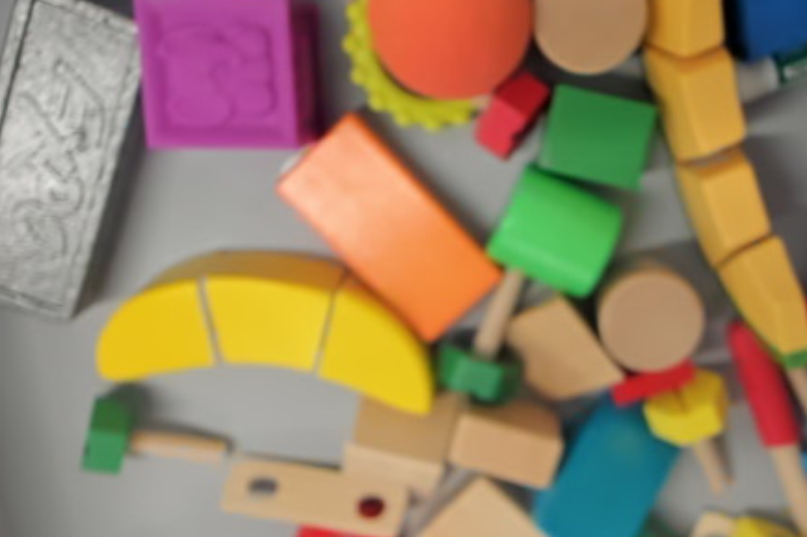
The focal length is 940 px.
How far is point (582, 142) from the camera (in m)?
0.37
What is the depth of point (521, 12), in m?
0.34
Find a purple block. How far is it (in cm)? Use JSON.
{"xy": [225, 56], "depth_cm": 34.4}
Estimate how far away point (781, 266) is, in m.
0.36
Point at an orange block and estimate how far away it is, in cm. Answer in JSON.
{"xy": [354, 192], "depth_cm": 38.8}
